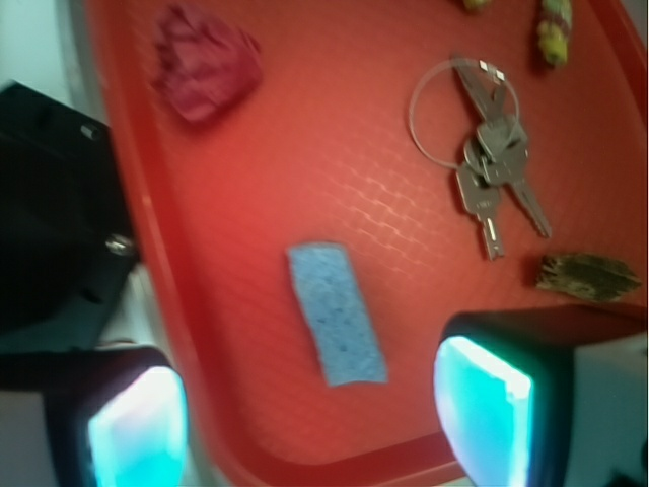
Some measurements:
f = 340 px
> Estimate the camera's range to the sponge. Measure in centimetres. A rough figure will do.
About 15 cm
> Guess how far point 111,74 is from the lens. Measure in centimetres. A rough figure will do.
About 16 cm
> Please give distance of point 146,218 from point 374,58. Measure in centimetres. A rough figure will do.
About 14 cm
